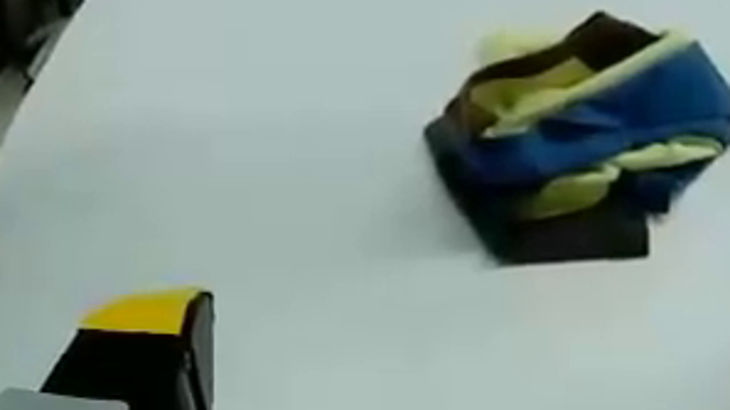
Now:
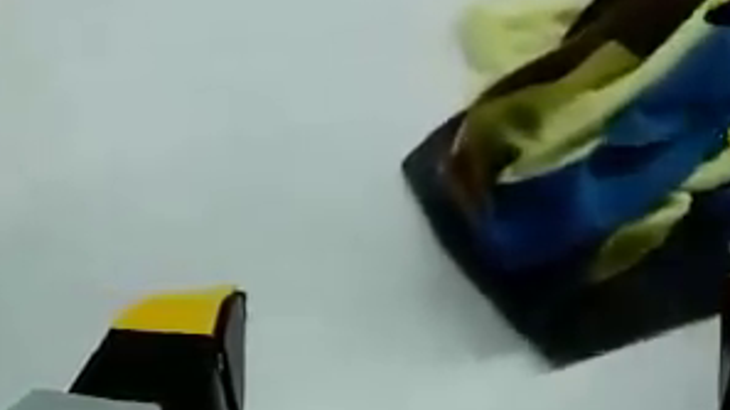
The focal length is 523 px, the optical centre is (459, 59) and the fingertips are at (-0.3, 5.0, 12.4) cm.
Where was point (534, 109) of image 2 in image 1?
[513, 93]
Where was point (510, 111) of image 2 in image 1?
[497, 93]
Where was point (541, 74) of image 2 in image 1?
[520, 71]
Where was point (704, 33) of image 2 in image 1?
[648, 63]
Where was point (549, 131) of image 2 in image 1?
[519, 108]
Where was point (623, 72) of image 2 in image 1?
[581, 79]
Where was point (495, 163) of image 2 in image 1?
[481, 124]
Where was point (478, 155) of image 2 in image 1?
[471, 118]
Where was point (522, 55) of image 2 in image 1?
[506, 56]
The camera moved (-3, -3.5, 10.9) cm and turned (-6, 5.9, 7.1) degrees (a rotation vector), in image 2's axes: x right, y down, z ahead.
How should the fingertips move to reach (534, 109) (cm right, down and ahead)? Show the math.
Same point in image 1: (513, 93)
Lens distortion: small
With the camera's turn undone = (513, 93) rotated by (6, -5.9, -7.1) degrees = (459, 35)
Shift in x = 459 - 534 = -75 px
Pixels from centre = 459 - 459 = 0 px
Depth = (focal length × move right - pixels from centre × move ahead) / shift = (523 × (-3) - 0 × 10.9) / (-75) = (-1569 - 0) / (-75) = -1569 / (-75) = 20.9 cm
Right of the camera = (x - centre x) × depth / focal length = (534 - 459) × 20.9 / 523 = 3.0 cm
Down from the camera = (y - centre y) × depth / focal length = (109 - 59) × 20.9 / 523 = 2.0 cm
From the fingertips = (right, down, depth) - fingertips = (3.0, 2.0, 20.9) - (-0.3, 5.0, 12.4) = (3.3, -3.0, 8.5) cm
Is that point where the fingertips would close? no
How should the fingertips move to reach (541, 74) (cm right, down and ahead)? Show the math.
Same point in image 1: (520, 71)
Lens distortion: small
With the camera's turn undone = (520, 71) rotated by (6, -5.9, -7.1) degrees = (464, 12)
Shift in x = 464 - 541 = -77 px
Pixels from centre = 464 - 459 = 5 px
Depth = (focal length × move right - pixels from centre × move ahead) / shift = (523 × (-3) - 5 × 10.9) / (-77) = (-1569 - 54.5) / (-77) = -1623.5 / (-77) = 21.1 cm
Right of the camera = (x - centre x) × depth / focal length = (541 - 459) × 21.1 / 523 = 3.3 cm
Down from the camera = (y - centre y) × depth / focal length = (74 - 59) × 21.1 / 523 = 0.6 cm
From the fingertips = (right, down, depth) - fingertips = (3.3, 0.6, 21.1) - (-0.3, 5.0, 12.4) = (3.6, -4.4, 8.7) cm
Is that point where the fingertips would close? no
